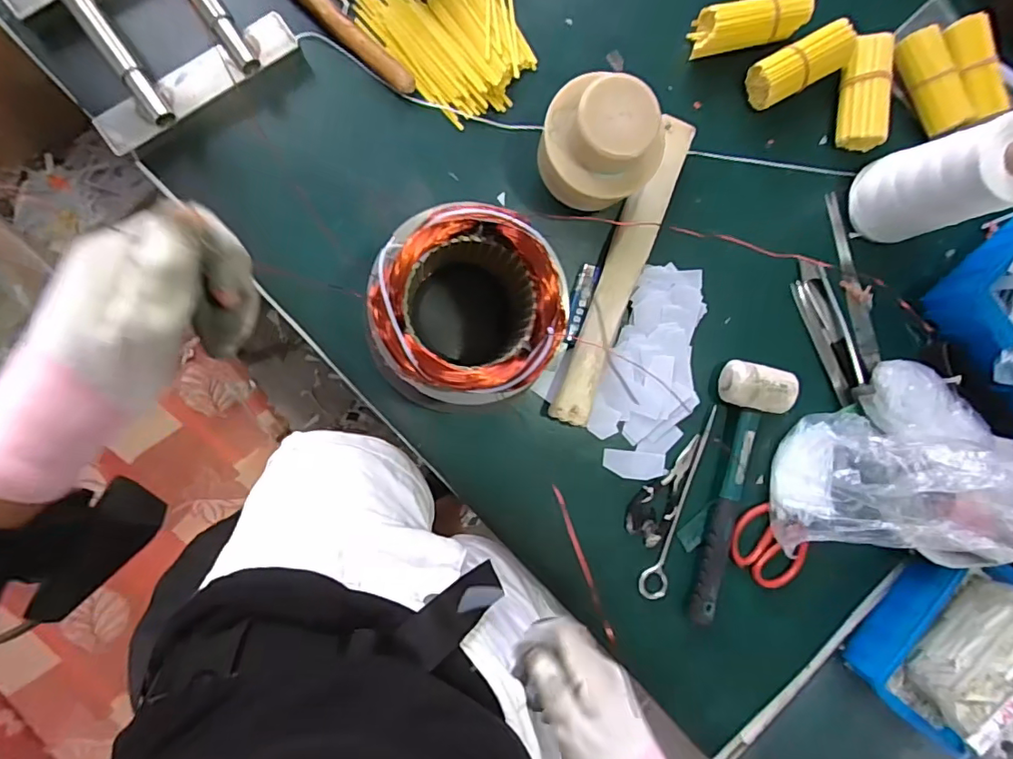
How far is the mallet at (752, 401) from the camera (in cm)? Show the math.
Endpoints: (782, 369), (689, 615)
Actual size ≈ 28.3 cm
Apparent size = √((782 - 689)² + (615 - 369)²) = 263 px
Focal length ≈ 530 px
Distance = focal length × actual size / apparent size = 530 × 28.3 / 263 = 57.0 cm
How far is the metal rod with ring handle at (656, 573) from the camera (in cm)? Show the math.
Endpoints: (714, 404), (659, 600)
Actual size ≈ 22.3 cm
Apparent size = √((714 - 659)² + (600 - 404)²) = 204 px
Distance = focal length × actual size / apparent size = 530 × 22.3 / 204 = 57.9 cm
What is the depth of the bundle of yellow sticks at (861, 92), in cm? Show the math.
Endpoints: (872, 33), (861, 152)
Actual size ≈ 12.8 cm
Apparent size = √((872 - 861)² + (152 - 33)²) = 120 px
Distance = focal length × actual size / apparent size = 530 × 12.8 / 120 = 56.5 cm
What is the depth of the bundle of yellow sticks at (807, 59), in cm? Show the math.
Endpoints: (746, 93), (856, 35)
Actual size ≈ 13.2 cm
Apparent size = √((856 - 746)² + (93 - 35)²) = 124 px
Distance = focal length × actual size / apparent size = 530 × 13.2 / 124 = 56.4 cm
